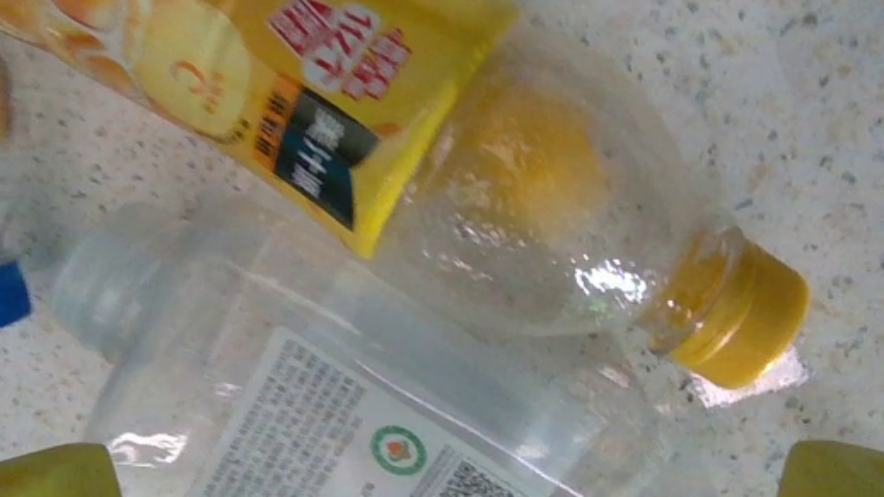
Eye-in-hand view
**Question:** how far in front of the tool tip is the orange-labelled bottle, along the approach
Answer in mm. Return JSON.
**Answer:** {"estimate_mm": 54}

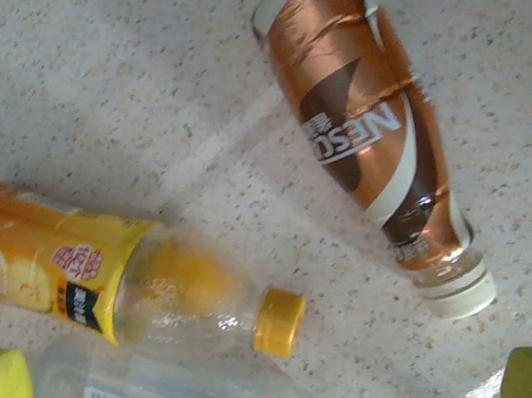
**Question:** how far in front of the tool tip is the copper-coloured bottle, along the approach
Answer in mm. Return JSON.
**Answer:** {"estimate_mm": 116}

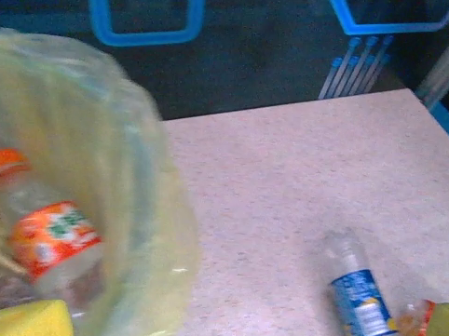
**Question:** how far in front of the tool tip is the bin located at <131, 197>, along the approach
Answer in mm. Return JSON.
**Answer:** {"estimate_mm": 91}

